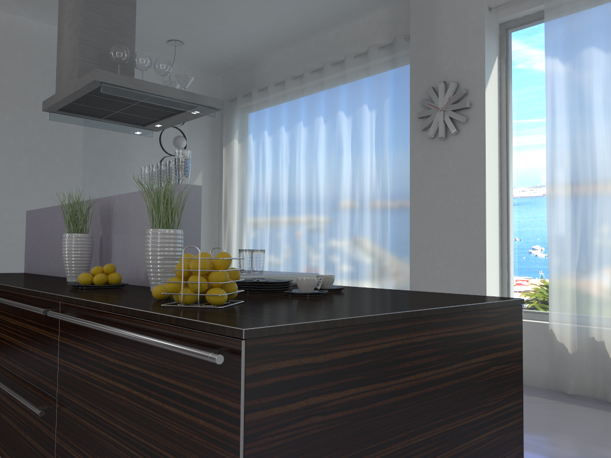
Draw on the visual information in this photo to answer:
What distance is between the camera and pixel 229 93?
7329 millimetres

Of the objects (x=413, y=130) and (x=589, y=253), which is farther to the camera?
(x=413, y=130)

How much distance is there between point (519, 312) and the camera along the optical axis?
1933 millimetres

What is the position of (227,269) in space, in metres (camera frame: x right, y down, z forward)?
(-0.24, 0.13, 1.64)

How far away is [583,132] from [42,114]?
4.71 m

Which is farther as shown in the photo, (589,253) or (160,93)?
(589,253)

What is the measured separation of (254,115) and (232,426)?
5.92m

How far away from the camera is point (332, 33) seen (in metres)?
5.89

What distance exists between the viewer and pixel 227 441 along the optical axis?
1.11 metres

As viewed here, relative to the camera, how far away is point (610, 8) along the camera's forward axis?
12.2 feet

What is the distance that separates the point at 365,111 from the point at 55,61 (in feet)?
10.1

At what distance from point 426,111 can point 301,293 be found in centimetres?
325

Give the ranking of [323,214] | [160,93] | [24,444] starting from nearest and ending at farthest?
[24,444] < [160,93] < [323,214]

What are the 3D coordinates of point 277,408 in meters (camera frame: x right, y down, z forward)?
(-0.06, 0.39, 1.14)

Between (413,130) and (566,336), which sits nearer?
(566,336)

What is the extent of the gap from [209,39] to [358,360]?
221 inches

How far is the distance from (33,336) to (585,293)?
3.53 m

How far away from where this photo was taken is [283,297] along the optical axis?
6.20ft

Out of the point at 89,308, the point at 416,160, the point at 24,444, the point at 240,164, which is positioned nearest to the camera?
the point at 89,308

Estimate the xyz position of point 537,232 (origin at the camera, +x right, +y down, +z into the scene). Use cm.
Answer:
(187, 3, 427)

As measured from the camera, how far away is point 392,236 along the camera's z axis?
5.08 m

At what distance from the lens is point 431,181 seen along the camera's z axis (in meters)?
4.69

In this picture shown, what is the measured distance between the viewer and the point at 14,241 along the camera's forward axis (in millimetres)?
4854
